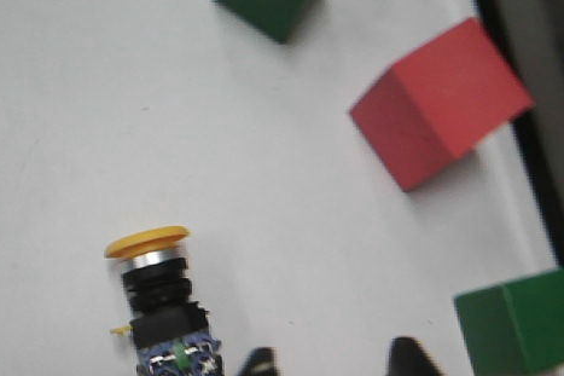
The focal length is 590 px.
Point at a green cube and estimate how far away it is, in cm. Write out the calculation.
Pixel: (528, 325)
Edge pixels: (515, 281), (540, 372)
Span in the image = √((540 − 515)² + (372 − 281)²) = 94 px
Actual span ≈ 4.6 cm
Distance from the camera = focal length × actual span ÷ span in the image = 590 × 4.6 ÷ 94 = 28.9 cm
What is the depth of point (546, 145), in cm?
36.1
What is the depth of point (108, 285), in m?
0.283
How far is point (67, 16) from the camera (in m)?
0.304
